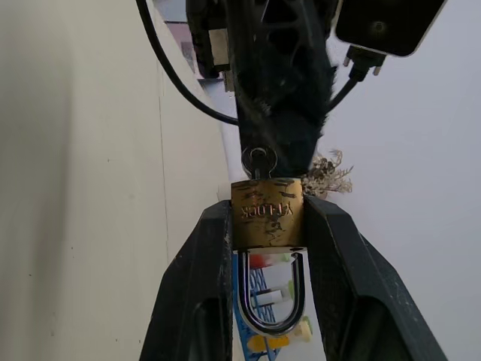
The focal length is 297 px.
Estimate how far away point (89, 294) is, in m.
0.21
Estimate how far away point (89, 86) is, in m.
0.29
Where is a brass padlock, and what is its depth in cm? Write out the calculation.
Position in the image: (267, 213)
Edge pixels: (232, 214), (303, 212)
Span in pixels = √((303 - 232)² + (214 - 212)²) = 71 px
Actual span ≈ 2.2 cm
Depth = focal length × actual span / span in pixels = 297 × 2.2 / 71 = 9.2 cm
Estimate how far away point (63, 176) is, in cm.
22.5
